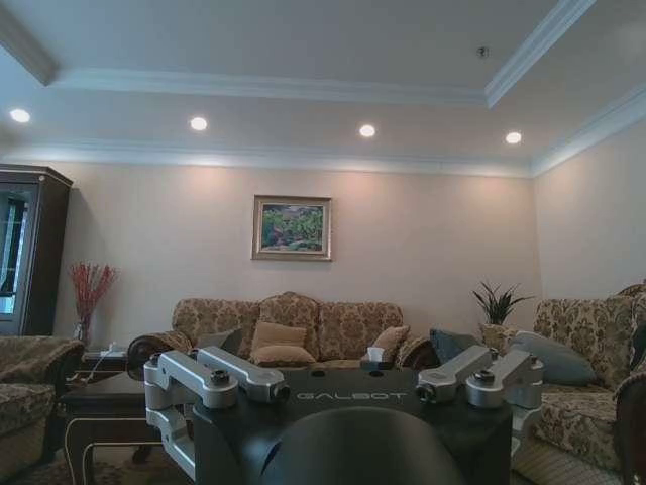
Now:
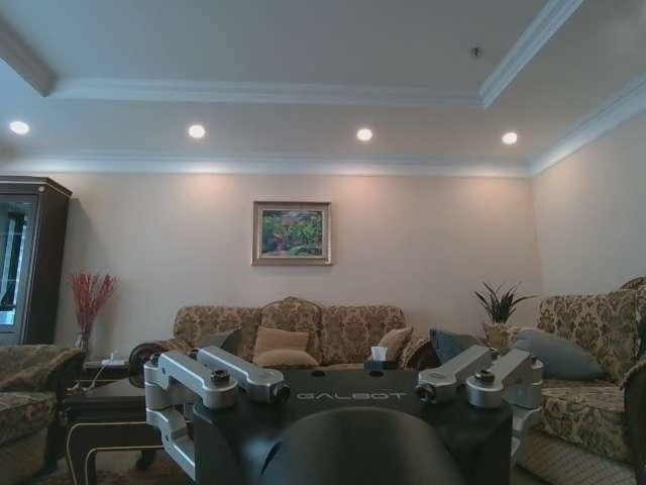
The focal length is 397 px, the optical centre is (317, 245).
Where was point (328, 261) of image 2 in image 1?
[328, 256]
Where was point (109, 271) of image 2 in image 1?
[109, 262]
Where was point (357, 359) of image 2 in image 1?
[354, 355]
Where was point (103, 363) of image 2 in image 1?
[102, 354]
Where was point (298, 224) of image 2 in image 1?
[298, 219]
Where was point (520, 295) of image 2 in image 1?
[518, 296]
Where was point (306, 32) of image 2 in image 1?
[311, 28]
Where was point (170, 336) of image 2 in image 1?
[168, 329]
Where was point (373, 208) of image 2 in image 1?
[374, 205]
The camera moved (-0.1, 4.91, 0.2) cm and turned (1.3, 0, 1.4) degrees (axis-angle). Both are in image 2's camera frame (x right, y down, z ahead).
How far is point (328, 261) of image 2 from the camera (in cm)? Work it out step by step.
Same point in image 1: (328, 256)
Lens distortion: small
With the camera's turn undone = (328, 256) rotated by (-1.3, 0, -1.4) degrees = (328, 265)
Disparity in y = 265 - 261 = 4 px, too small to triangulate
Depth by eye: about 394.1 cm
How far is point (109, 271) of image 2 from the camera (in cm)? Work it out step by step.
Same point in image 1: (109, 262)
Lens distortion: small
With the camera's turn undone = (109, 262) rotated by (-1.3, 0, -1.4) degrees = (109, 276)
Disparity in y = 276 - 271 = 5 px, too small to triangulate
Depth by eye: about 377.3 cm
